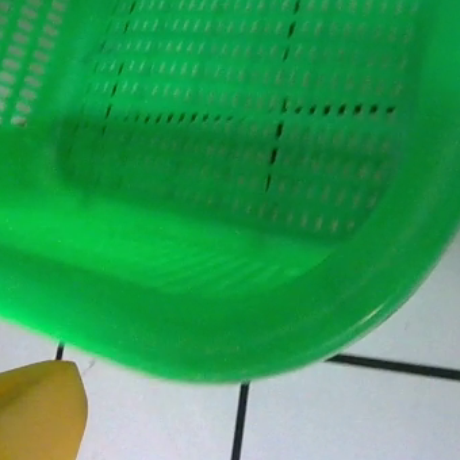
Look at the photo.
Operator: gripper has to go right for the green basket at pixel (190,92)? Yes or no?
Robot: no
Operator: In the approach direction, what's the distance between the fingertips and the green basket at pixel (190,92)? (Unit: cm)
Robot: 17.9 centimetres
